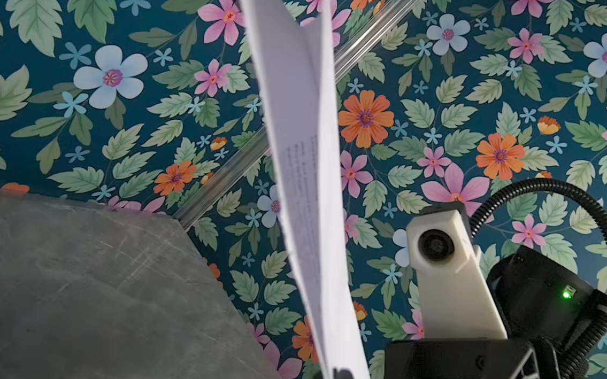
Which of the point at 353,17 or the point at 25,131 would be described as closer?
the point at 25,131

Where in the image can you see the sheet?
(304, 128)

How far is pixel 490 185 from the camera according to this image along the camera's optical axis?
2.208ft

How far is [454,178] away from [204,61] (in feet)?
1.641

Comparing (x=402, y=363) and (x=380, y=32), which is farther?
(x=380, y=32)

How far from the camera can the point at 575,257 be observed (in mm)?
615

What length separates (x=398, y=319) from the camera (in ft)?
2.227

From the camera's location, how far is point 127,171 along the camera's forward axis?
24.19 inches

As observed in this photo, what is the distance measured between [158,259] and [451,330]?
20.70 inches

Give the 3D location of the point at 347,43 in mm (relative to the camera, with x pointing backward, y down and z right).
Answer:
(-778, -300, 100)

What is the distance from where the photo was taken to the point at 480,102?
0.708 meters

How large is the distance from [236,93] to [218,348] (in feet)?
1.314

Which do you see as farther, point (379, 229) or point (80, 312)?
point (379, 229)

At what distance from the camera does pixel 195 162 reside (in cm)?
72.2

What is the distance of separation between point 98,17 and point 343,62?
0.489 m

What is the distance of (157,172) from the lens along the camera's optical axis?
0.665 metres

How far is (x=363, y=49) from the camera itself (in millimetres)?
789

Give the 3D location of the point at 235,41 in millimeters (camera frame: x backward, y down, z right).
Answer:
(-564, -214, -102)
